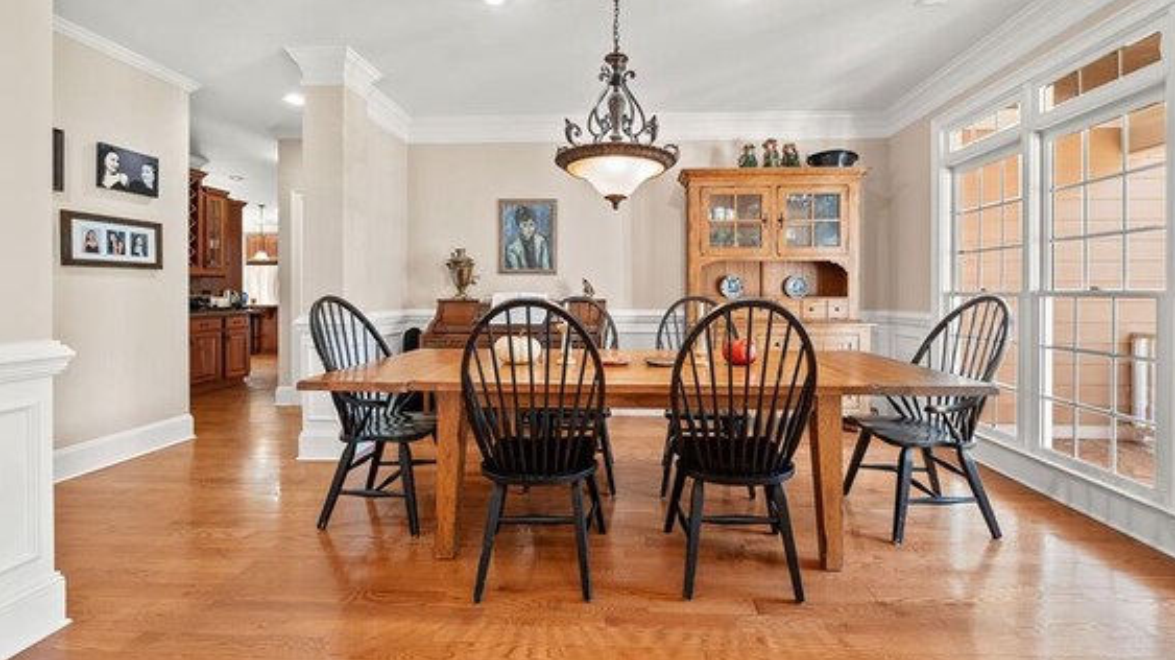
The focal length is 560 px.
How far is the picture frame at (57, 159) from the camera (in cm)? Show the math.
Endpoints: (58, 128), (58, 192)
Real span ≈ 36.2 cm
Span in the image = 192 - 128 = 64 px
Distance from the camera = focal length · real span / span in the image = 560 · 36.2 / 64 = 316.8 cm
